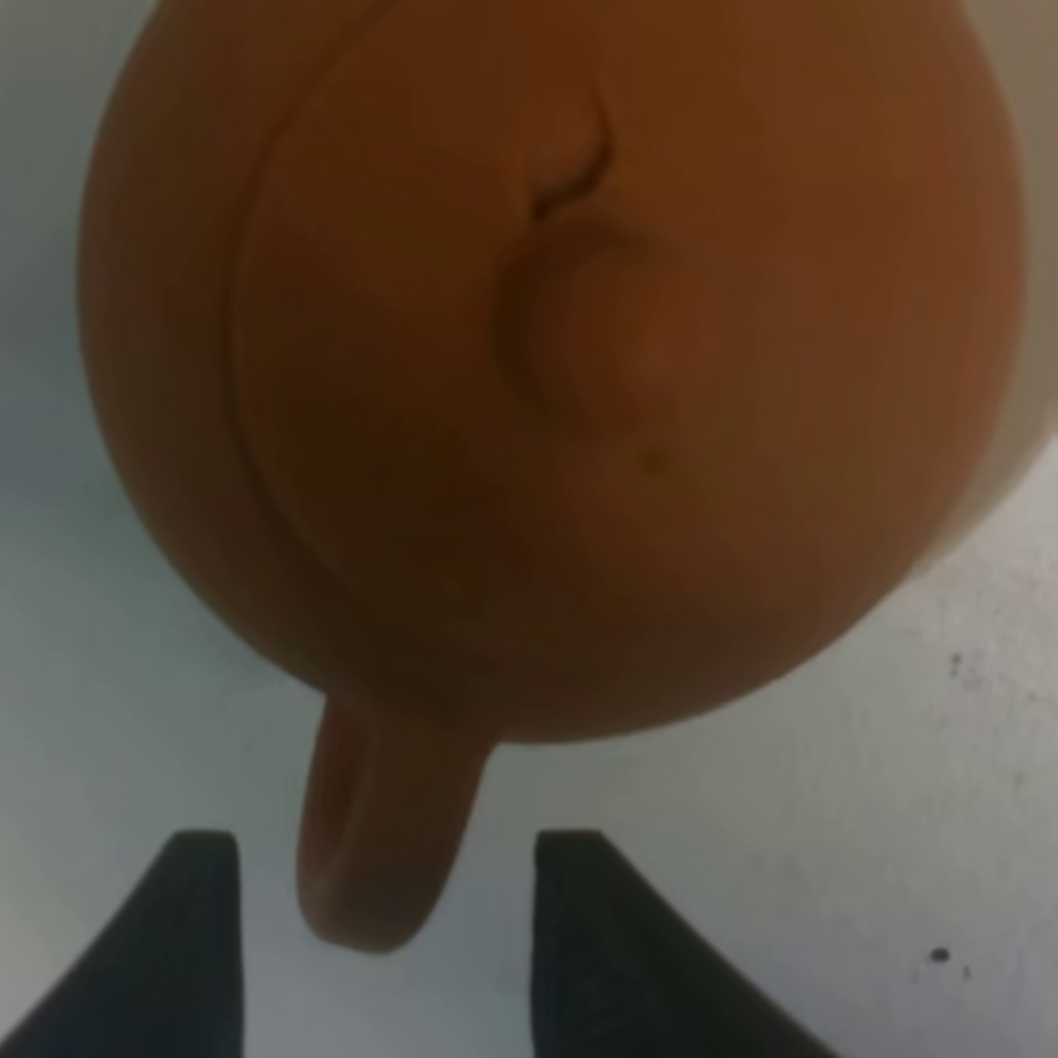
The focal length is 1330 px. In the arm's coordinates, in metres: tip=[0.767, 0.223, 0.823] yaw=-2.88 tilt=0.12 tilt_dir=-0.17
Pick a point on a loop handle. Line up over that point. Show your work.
Loop handle: at (373, 847)
Where the gripper would land: (406, 829)
Gap right in the image ≈ -0.003 m
Gap up in the image ≈ -0.002 m
Image right, in the arm's axes = (cos(yaw), sin(yaw)) = (cos(-2.88), sin(-2.88)) = (-0.966, -0.259)
Image up, in the arm's axes = (-sin(yaw), cos(yaw)) = (0.259, -0.966)
Move = gap right × image right + gap up × image up = -0.003 × (-0.966, -0.259) + (-0.002) × (0.259, -0.966) = (0.002, 0.003) m
Target = tip + move = (0.767, 0.223) + (0.002, 0.003) = (0.769, 0.226) m
Distance to move = √(0.002² + 0.003²) = 0.004 m
Lined up before moving (within 0.02 m)? 0.004 < 0.02, so yes
